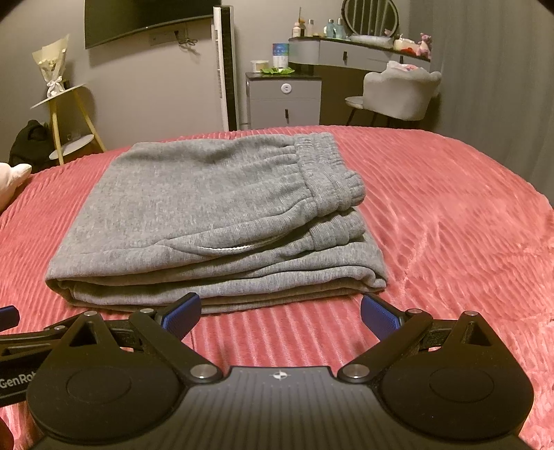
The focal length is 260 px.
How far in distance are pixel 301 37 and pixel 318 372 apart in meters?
1.86

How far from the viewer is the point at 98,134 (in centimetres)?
172.7

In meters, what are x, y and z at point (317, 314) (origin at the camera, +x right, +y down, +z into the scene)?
(0.032, 0.070, 0.235)

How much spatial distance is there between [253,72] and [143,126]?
41.30 inches

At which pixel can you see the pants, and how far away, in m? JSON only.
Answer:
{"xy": [207, 215], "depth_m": 0.249}

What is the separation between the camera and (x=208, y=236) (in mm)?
213

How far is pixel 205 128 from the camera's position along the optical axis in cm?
195.3

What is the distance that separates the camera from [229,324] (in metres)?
0.23

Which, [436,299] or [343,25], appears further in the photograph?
[343,25]

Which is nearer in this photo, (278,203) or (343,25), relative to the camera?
(278,203)

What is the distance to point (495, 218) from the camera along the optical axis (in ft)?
1.15

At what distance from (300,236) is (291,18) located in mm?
1967

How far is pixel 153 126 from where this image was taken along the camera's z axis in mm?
1839

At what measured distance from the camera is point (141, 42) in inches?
53.10

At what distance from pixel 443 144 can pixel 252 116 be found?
1218 millimetres

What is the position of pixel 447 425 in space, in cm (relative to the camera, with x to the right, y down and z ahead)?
(3.4, 3.9, 3.5)

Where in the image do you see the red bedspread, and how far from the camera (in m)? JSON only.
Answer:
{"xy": [450, 215], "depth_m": 0.351}

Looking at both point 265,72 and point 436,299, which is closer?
point 436,299

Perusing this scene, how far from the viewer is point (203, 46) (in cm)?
151.1
